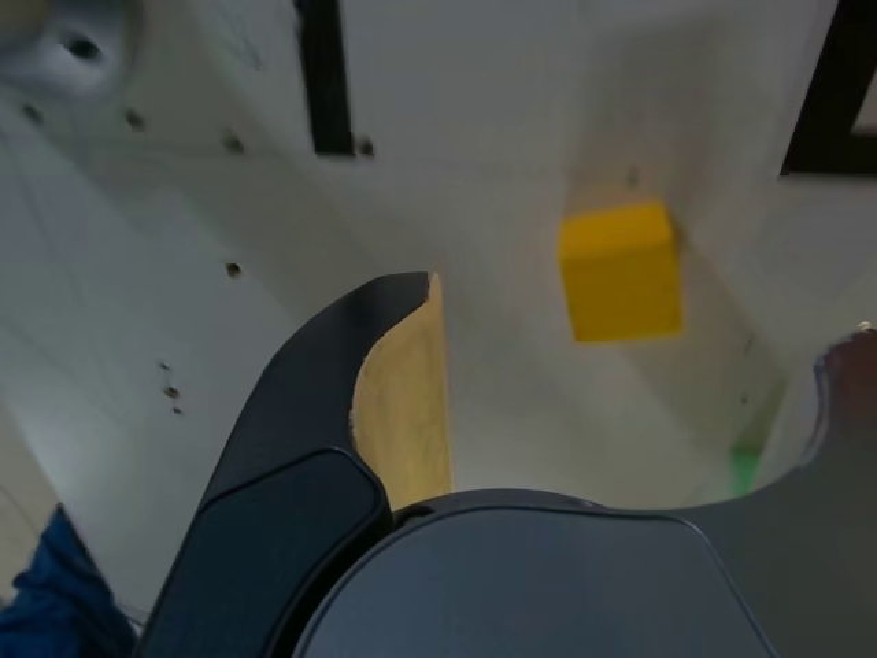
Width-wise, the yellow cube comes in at 4.0 centimeters.
